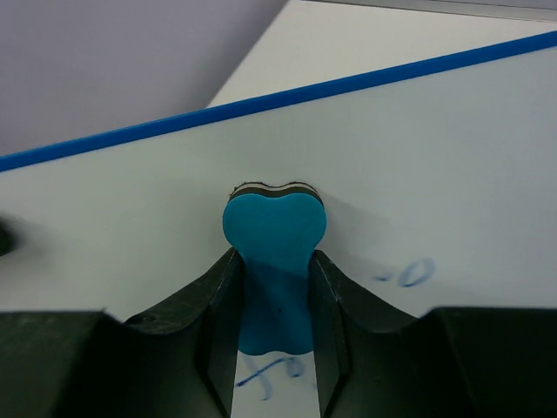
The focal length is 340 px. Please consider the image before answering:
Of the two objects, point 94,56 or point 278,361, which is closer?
point 278,361

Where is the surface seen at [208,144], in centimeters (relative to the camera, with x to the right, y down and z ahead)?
(-2.7, -2.4, 13.3)

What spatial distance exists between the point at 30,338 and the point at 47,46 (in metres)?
0.61

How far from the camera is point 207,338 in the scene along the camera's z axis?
71 millimetres

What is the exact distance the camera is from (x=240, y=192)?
13.1cm

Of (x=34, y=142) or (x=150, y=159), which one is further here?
(x=34, y=142)

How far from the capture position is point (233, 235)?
128 millimetres

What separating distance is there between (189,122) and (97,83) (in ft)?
1.77

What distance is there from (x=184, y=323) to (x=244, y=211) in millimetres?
62

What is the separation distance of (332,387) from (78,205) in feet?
0.38

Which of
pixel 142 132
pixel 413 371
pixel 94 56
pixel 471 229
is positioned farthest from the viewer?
pixel 94 56

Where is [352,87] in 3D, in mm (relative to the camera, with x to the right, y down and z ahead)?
(29, -46, 129)

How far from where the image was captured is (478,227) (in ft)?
0.50

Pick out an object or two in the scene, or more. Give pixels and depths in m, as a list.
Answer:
- eraser (276, 239): 0.128 m
- board (435, 166): 0.144 m

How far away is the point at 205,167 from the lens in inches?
5.36

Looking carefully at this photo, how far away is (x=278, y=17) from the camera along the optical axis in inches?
27.04

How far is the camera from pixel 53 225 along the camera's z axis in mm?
138

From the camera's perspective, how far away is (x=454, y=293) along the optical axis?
158 mm
